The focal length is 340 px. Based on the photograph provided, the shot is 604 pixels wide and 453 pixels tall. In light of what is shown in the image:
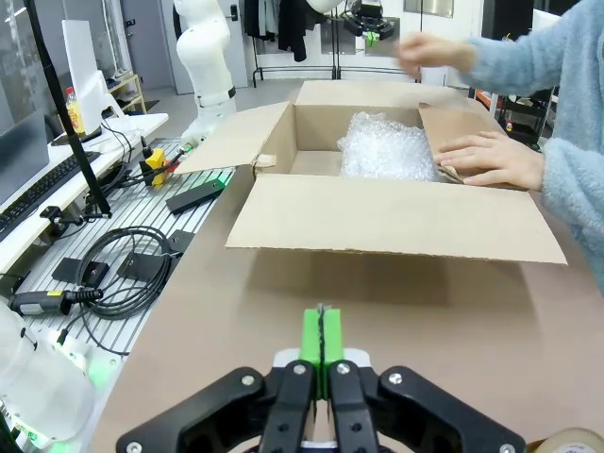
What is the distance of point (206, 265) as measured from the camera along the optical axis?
17.45 inches

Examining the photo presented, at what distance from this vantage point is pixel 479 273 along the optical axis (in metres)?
0.357

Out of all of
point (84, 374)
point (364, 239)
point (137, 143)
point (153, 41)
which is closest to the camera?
point (364, 239)

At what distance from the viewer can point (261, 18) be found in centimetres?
271.7

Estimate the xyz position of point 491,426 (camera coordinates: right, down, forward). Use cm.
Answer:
(4.9, 4.7, 6.6)

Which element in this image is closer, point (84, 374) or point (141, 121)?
point (84, 374)

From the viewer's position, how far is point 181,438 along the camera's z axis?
7.0 centimetres

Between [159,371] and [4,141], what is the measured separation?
1.010m

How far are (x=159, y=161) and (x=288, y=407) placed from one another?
92.6 centimetres

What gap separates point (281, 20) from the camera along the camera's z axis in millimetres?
2701

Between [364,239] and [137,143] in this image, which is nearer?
[364,239]

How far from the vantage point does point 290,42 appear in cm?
286.6

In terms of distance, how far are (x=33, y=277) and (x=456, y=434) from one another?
0.942 m

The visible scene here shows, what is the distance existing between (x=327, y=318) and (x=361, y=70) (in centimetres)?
367.6

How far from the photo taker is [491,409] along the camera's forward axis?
23.9 centimetres

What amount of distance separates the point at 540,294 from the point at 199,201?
749mm

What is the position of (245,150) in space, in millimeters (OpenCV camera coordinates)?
(-66, -119, 464)

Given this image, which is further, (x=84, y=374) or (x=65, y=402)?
(x=84, y=374)

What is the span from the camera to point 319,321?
125 millimetres

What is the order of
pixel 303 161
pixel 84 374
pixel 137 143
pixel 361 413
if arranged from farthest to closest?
pixel 137 143
pixel 303 161
pixel 84 374
pixel 361 413

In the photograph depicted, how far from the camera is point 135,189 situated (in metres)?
0.923

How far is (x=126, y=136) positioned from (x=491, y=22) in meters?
3.398

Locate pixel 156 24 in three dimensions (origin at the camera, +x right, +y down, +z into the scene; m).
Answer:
(-1.461, -2.256, 2.960)
